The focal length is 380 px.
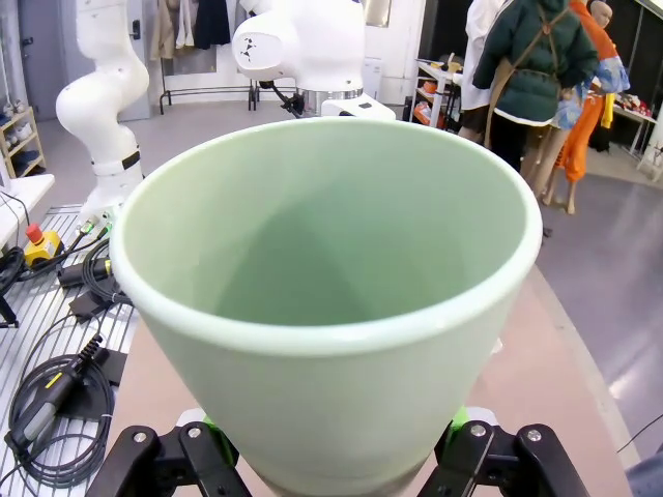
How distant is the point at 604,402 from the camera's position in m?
1.29

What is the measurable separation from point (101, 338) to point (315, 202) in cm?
58.8

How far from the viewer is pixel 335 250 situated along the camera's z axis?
132 mm

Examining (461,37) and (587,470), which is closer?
(587,470)

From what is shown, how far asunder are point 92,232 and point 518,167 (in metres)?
2.04

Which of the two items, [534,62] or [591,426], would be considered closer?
[591,426]

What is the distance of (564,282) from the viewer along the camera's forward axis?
6.237ft

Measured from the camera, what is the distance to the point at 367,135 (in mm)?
111

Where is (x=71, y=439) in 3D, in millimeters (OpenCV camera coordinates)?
(-400, 272, 432)

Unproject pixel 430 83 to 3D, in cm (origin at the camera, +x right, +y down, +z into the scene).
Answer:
(84.1, -154.2, 292.6)

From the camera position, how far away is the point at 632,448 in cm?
108.8

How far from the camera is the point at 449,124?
8.953ft

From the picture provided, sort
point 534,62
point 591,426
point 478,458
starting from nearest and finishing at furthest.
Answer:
point 478,458
point 591,426
point 534,62

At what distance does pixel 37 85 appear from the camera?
3006 mm

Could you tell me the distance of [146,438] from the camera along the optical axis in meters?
0.09

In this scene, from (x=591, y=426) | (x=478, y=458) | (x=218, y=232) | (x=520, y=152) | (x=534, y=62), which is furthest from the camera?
(x=520, y=152)

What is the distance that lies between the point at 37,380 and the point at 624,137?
6.25 metres

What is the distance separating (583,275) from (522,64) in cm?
130.7

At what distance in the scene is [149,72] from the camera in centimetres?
304.6

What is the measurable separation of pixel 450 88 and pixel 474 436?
303.6 cm

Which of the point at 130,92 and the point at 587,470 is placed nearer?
the point at 587,470

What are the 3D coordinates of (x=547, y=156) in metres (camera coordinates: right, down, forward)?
(1.268, -0.623, 1.919)

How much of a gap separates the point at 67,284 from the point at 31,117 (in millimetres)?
2773
